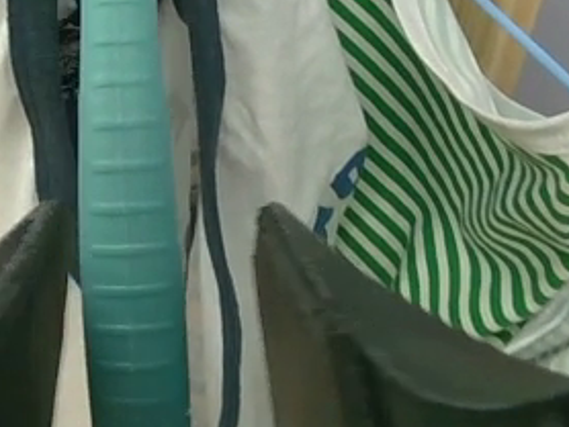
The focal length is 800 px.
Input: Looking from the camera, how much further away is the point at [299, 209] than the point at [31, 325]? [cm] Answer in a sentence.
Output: How much farther the point at [299, 209] is than the point at [31, 325] from the camera: 19.6 centimetres.
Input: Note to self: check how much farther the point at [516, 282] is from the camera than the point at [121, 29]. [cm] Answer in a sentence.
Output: The front-to-back separation from the point at [121, 29] back to the point at [516, 282] is 16.3 centimetres.
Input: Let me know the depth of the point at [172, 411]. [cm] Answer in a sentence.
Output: Judging by eye, the point at [172, 411] is 12.4 centimetres from the camera.
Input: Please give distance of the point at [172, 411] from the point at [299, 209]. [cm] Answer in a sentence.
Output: The point at [299, 209] lies at a distance from the point at [172, 411] of about 17.8 centimetres.
